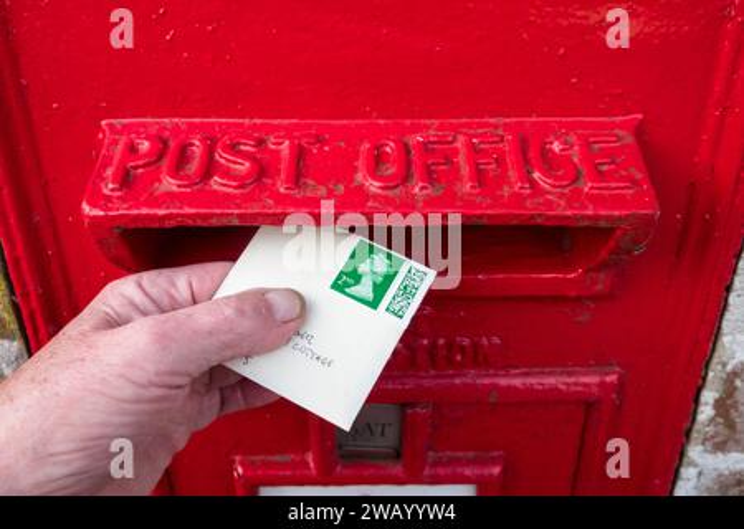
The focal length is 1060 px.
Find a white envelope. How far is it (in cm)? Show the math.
Location: (334, 318)
Opposite edges: (326, 228), (334, 424)
Size in pixels = sqrt((334 - 326)^2 + (424 - 228)^2) = 196 px
True size ≈ 10.6 cm
Distance from the camera = focal length * true size / size in pixels = 1060 * 10.6 / 196 = 57.3 cm
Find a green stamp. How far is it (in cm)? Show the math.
Location: (367, 273)
Opposite edges: (346, 296), (389, 252)
Size in pixels = sqrt((389 - 346)^2 + (296 - 252)^2) = 62 px
True size ≈ 3.3 cm
Distance from the camera = focal length * true size / size in pixels = 1060 * 3.3 / 62 = 56.4 cm
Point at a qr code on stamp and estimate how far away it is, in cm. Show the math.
Location: (405, 291)
Opposite edges: (394, 314), (419, 270)
Size in pixels = sqrt((419 - 394)^2 + (314 - 270)^2) = 51 px
True size ≈ 2.7 cm
Distance from the camera = focal length * true size / size in pixels = 1060 * 2.7 / 51 = 56.1 cm
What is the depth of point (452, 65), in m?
0.544
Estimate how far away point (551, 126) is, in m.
0.563
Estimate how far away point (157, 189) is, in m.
0.525
